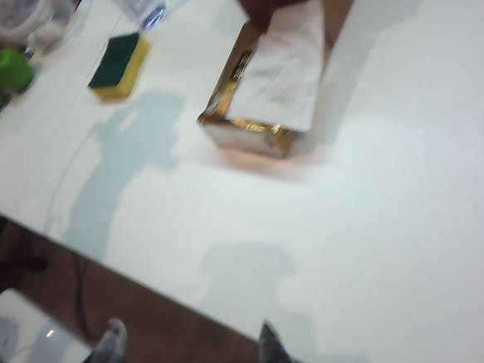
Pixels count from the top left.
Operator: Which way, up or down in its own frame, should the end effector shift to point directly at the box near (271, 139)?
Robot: down
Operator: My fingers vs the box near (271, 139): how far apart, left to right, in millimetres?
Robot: 44 millimetres right
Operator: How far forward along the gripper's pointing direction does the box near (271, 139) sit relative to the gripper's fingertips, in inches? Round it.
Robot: 11 inches
